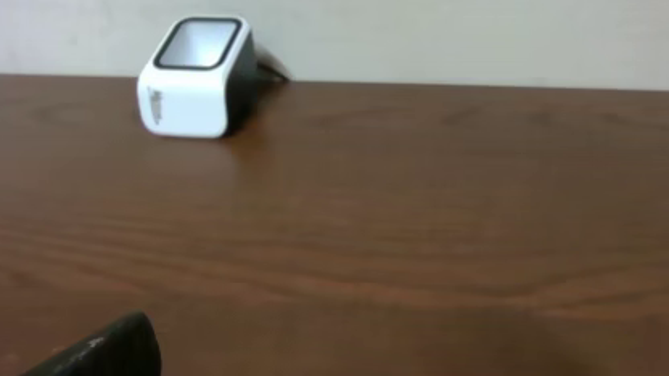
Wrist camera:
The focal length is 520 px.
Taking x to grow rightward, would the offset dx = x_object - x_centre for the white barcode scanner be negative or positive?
negative
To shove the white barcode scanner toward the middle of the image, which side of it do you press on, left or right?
left
